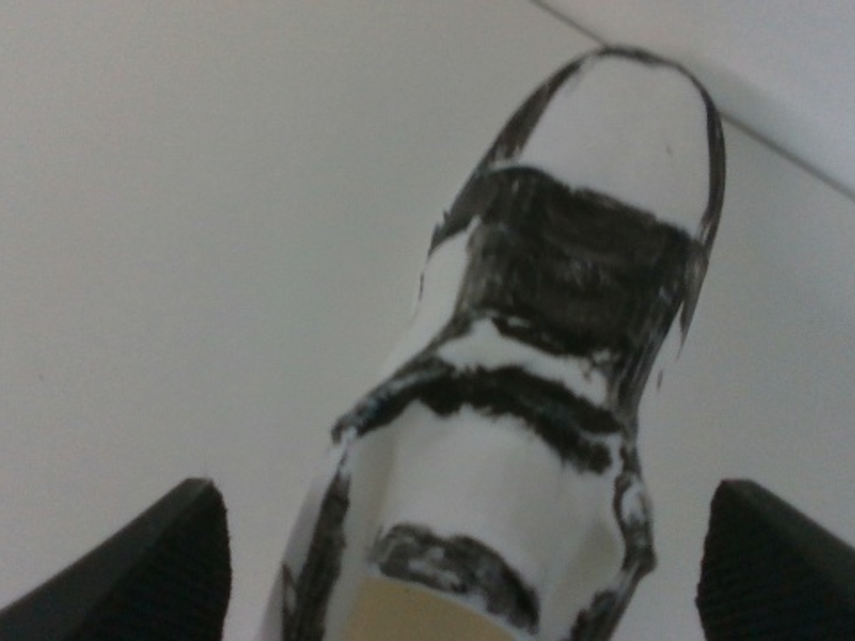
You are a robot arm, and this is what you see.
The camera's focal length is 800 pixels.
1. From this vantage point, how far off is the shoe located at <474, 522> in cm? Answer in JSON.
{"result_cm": 10.7}
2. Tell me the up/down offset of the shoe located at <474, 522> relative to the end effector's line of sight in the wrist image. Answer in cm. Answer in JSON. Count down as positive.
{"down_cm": -0.9}
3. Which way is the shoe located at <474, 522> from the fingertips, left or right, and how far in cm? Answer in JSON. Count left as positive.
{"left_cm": -0.1}
